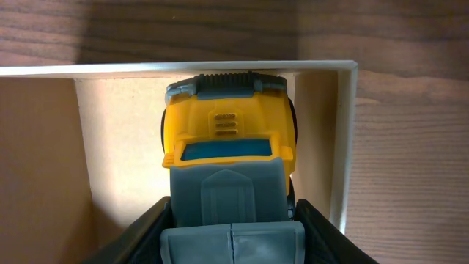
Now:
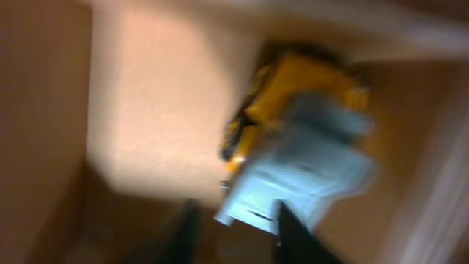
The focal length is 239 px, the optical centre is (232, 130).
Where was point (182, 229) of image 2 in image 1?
on the gripper
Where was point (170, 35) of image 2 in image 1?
[150, 81]
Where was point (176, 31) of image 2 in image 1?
[154, 77]
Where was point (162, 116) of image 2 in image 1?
[155, 151]
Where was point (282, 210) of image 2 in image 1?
on the gripper
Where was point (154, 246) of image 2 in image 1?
on the gripper
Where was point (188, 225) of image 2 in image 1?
on the gripper
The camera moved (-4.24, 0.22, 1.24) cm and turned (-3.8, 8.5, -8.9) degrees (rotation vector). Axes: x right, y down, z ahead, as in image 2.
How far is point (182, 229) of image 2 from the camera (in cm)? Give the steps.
Match in image 1: it moves with the camera, so can't triangulate
Depth by eye: about 7.3 cm
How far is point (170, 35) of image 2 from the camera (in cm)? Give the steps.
Match in image 1: (150, 81)
Lens distortion: small
Without the rotation = (150, 81) rotated by (3.8, -8.5, 8.9) degrees = (117, 44)
Disparity in x = 117 - 170 = -53 px
Pixels from centre = 117 - 232 = -115 px
Depth = (focal length * move right - pixels from centre * move ahead) / disparity = (239 * (-4.24) - (-115) * 1.24) / (-53) = (-1013.36 - (-142.6)) / (-53) = -870.76 / (-53) = 16.4 cm
